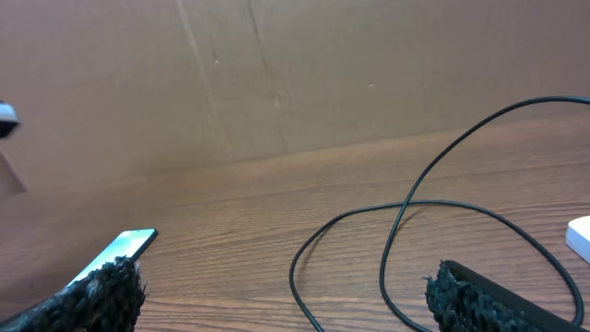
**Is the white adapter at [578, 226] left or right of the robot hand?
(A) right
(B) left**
A

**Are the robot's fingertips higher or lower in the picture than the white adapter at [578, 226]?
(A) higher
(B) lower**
B

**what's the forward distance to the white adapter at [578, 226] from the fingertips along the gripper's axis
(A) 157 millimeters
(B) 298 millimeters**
A

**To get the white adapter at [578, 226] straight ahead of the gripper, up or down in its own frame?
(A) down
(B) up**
A

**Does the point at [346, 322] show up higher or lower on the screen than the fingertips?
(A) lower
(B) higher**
A

